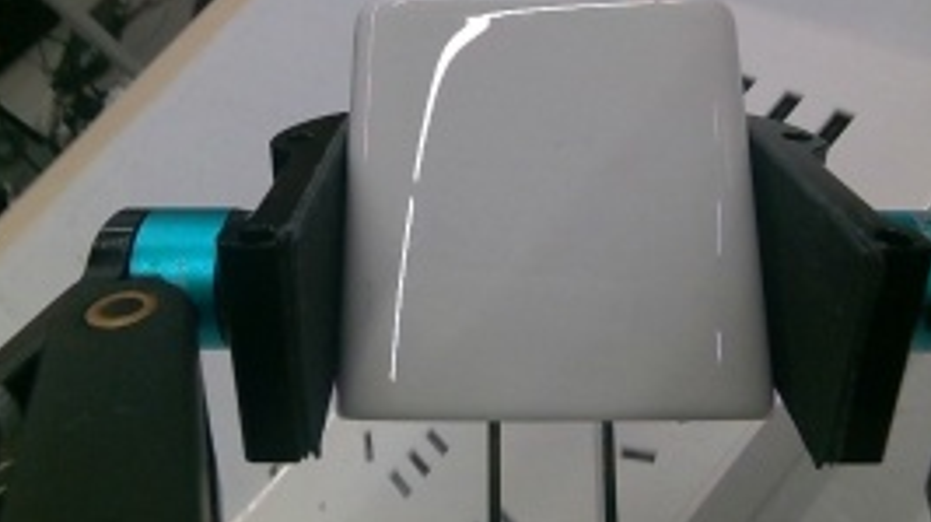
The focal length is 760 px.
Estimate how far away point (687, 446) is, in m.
0.156
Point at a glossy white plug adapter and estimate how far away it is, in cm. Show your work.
Pixel: (551, 271)
Opposite edges: (348, 208), (750, 208)
Size in the image = 750 - 348 = 402 px
Real size ≈ 4.1 cm
Depth = focal length × real size / size in the image = 760 × 4.1 / 402 = 7.8 cm
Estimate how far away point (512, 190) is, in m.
0.077
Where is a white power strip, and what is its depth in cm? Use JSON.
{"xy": [365, 516], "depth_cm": 17.8}
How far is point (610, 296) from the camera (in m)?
0.073
